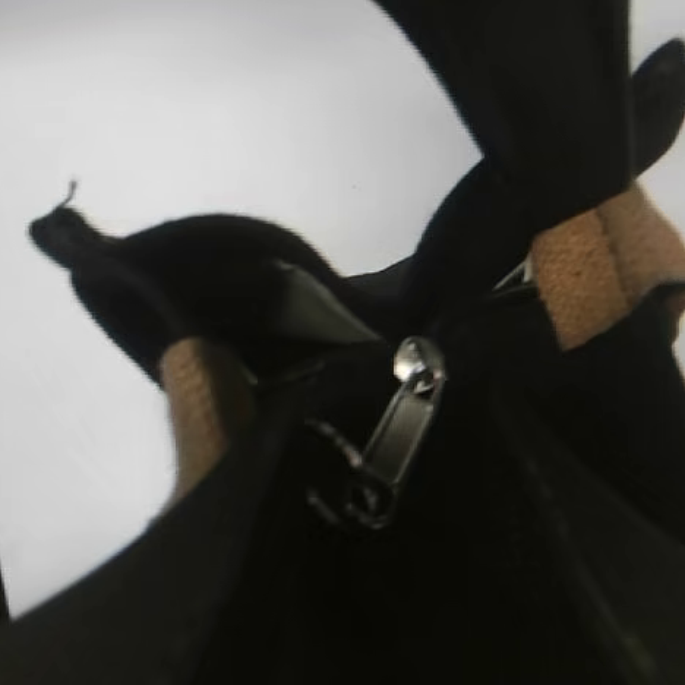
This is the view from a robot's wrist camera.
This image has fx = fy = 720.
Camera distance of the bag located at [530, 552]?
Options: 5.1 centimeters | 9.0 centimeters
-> 9.0 centimeters
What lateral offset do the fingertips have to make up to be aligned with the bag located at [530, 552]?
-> Right by 1.6 centimeters.
